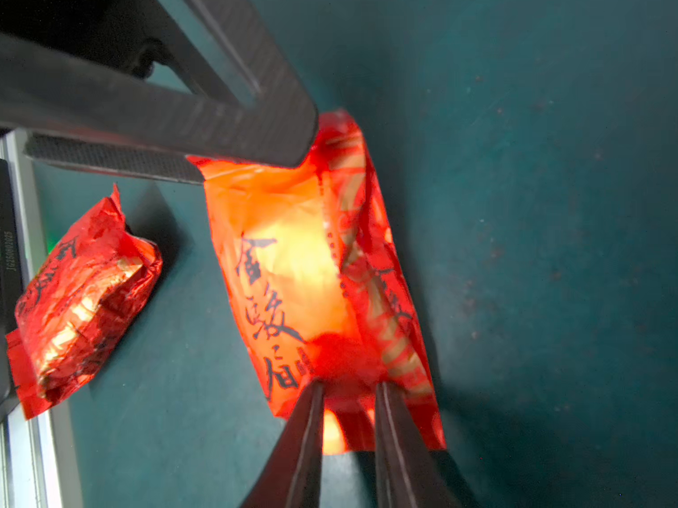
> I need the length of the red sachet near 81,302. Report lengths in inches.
3.5 inches.
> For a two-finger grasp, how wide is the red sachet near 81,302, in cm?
5.3 centimetres.
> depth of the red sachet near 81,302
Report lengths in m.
0.138 metres.
